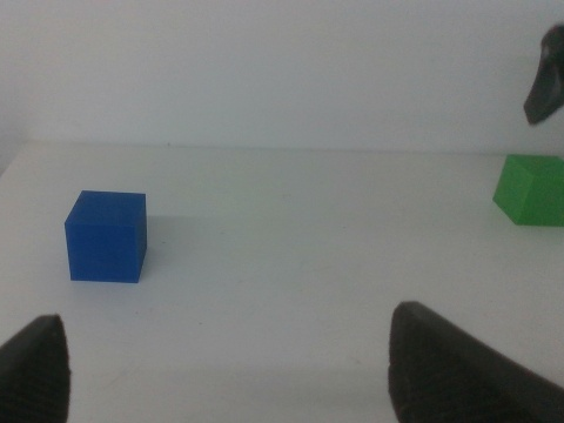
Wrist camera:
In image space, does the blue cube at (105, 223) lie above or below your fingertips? above
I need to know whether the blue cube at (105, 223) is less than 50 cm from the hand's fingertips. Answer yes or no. yes
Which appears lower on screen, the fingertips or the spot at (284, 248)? the fingertips
